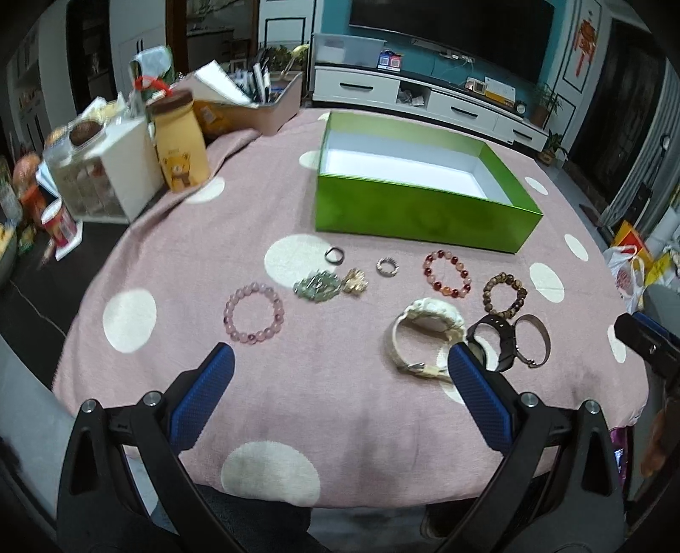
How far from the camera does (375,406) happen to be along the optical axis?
0.588 feet

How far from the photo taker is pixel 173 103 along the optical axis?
22.1 cm

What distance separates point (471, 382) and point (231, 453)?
0.168m

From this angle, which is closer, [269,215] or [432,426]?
[432,426]

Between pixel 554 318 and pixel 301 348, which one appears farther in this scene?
pixel 554 318

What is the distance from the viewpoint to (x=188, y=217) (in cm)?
28.3

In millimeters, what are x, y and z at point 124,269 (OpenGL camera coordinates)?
(-238, 1, -216)

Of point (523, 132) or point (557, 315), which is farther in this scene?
point (523, 132)

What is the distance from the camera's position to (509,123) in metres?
1.551

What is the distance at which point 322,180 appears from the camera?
0.234 metres

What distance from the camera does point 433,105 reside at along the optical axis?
5.140 ft

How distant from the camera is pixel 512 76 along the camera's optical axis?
1.410m

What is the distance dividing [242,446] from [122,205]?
317mm

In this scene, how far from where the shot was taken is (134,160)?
24.5 cm

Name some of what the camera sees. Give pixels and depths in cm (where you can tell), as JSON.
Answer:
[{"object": "red bead bracelet", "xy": [448, 274]}, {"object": "open green box", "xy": [426, 213], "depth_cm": 26.0}, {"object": "pink bead bracelet", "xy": [253, 312]}, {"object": "yellow bear jar", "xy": [181, 143], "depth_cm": 26.5}, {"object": "TV cabinet", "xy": [429, 100], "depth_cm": 153.9}, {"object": "white organiser", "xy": [106, 179]}]

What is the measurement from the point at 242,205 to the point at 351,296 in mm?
180

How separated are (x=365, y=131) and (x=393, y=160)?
6.9 cm

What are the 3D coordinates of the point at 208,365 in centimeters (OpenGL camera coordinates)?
(-4.9, -3.6, -8.5)
